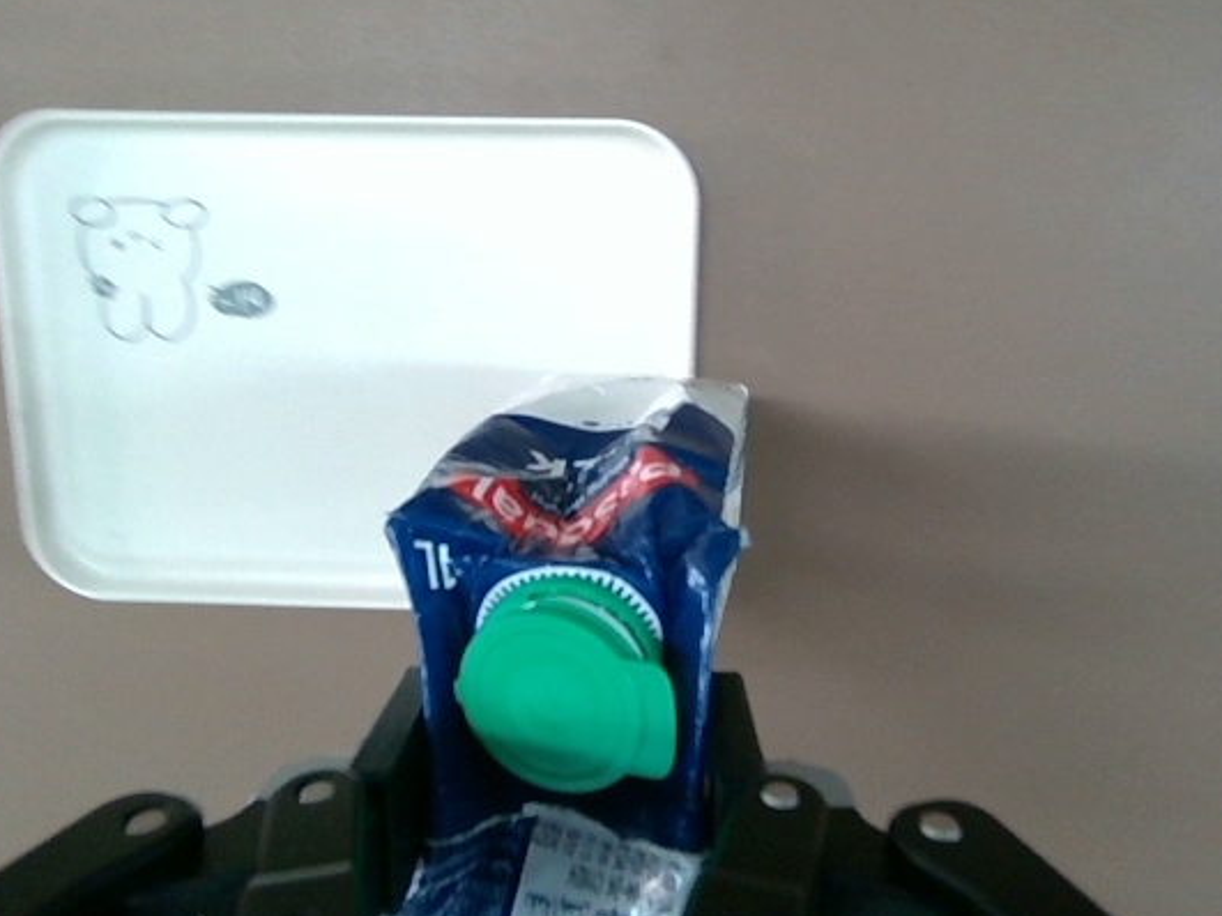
Question: For moving the milk at (571, 629) to the tray at (353, 445), state the direction in the image: up or down.
Answer: up

Question: Would a 100 mm gap between the fingers be too small for the tray at (353, 445)? Answer yes or no.
Answer: yes

Question: Direction check: does moving the milk at (571, 629) to the tray at (353, 445) mean going left or right in the image?
Answer: left

Question: In comparison to the tray at (353, 445), how is the milk at (571, 629) placed relative to the camera: closer or farther?
Answer: closer

